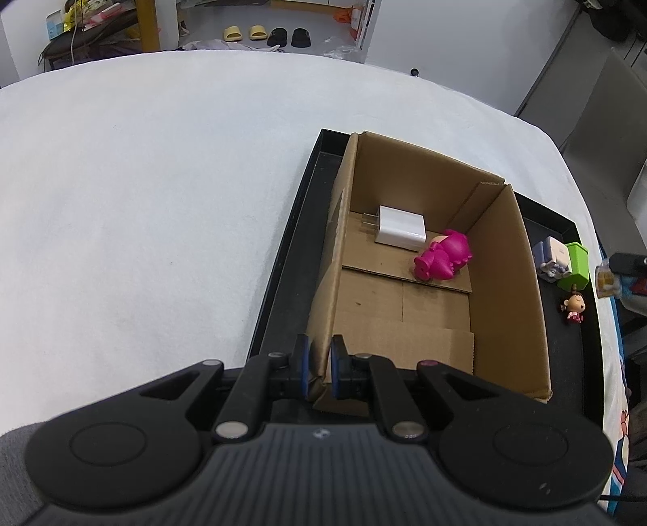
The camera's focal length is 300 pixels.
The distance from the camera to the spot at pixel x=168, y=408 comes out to 2.4 inches.
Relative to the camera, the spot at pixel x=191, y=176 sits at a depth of 11.5 inches.
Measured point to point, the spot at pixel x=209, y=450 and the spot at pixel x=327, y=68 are 21.8 inches apart.
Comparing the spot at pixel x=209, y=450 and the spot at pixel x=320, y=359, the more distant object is the spot at pixel x=320, y=359.
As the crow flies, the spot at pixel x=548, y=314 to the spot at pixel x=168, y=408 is 14.8 inches.
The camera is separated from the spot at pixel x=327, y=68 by 17.4 inches.
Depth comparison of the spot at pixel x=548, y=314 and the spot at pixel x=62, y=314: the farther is the spot at pixel x=548, y=314.
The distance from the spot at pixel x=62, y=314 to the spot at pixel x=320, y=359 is 9.9 inches.
